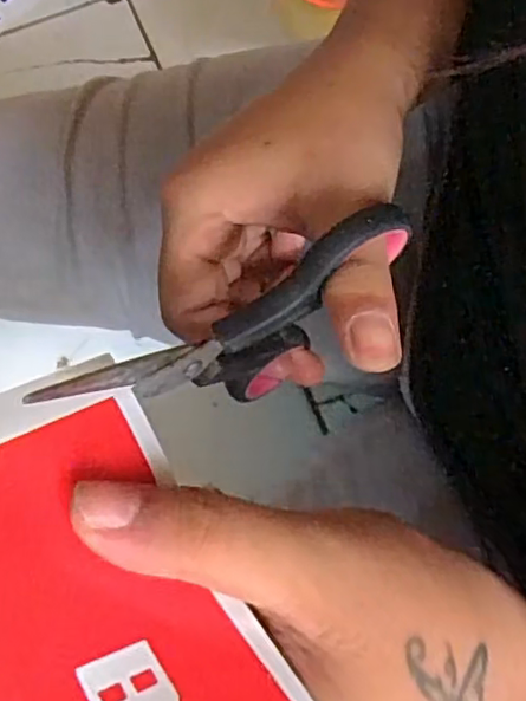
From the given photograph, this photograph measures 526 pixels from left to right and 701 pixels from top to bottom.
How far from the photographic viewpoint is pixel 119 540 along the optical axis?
153 millimetres

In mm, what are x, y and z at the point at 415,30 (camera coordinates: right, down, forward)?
(52, -108, 221)

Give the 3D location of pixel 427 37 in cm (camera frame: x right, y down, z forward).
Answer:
(5.6, -10.6, 22.3)

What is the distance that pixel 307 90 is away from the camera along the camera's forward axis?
8.16 inches

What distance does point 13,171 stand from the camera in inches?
14.02

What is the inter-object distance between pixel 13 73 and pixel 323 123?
16.01 inches

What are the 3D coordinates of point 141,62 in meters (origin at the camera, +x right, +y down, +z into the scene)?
(-0.097, -0.230, 0.518)

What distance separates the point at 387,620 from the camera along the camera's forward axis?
0.167m

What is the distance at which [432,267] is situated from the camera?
347mm

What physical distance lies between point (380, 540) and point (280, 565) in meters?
0.027

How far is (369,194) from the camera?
196mm

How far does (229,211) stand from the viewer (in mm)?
209

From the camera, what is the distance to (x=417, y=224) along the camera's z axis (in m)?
0.343

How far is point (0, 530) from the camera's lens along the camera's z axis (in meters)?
0.149
